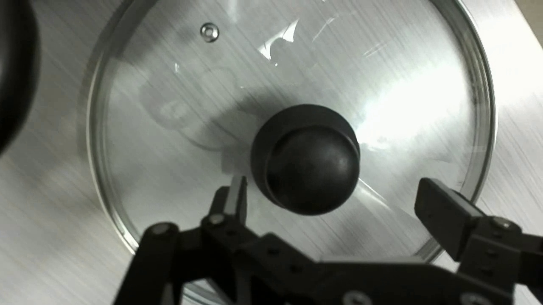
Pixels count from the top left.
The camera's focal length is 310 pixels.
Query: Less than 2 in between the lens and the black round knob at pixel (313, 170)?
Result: no
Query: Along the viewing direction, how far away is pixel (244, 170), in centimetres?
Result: 20.8 cm
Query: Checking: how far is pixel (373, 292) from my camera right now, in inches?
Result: 3.3 in
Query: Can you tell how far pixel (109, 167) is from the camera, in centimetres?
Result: 20.2 cm
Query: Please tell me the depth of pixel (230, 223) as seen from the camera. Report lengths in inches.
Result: 4.5 in
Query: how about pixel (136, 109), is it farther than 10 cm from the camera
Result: yes
